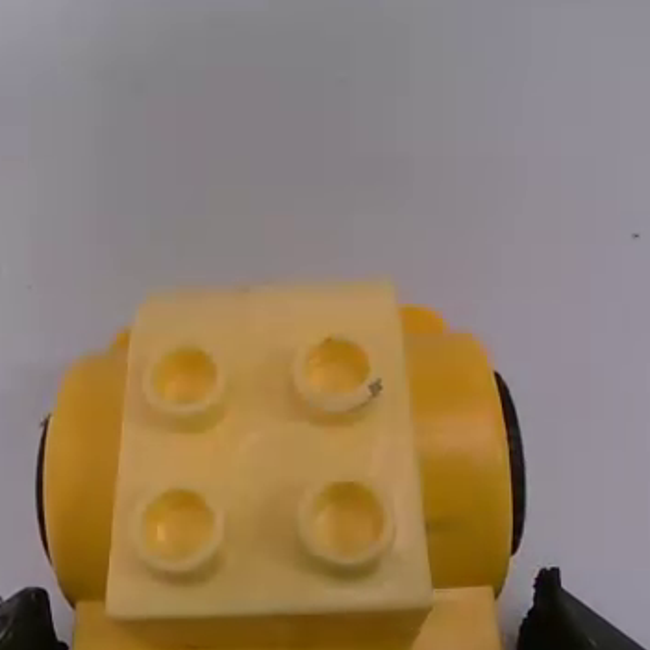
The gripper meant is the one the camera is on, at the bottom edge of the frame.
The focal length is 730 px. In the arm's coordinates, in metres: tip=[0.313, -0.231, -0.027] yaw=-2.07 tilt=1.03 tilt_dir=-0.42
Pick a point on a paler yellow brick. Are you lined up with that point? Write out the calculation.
Paler yellow brick: at (269, 456)
Going straight down, the gripper lands at: (284, 632)
Offset right in the image ≈ 0.002 m
Offset up in the image ≈ 0.011 m
Image right, in the arm's axes = (cos(yaw), sin(yaw)) = (cos(-2.07), sin(-2.07)) = (-0.479, -0.878)
Image up, in the arm's axes = (-sin(yaw), cos(yaw)) = (0.878, -0.479)
Move = offset right * image right + offset up * image up = 0.002 * (-0.479, -0.878) + 0.011 * (0.878, -0.479) = (0.009, -0.007) m
New position = tip + move = (0.313, -0.231) + (0.009, -0.007) = (0.322, -0.238) m
Length of the move = sqrt(0.009^2 + (-0.007)^2) = 0.011 m
Lined up (within 0.02 m)? 0.011 < 0.02, so yes
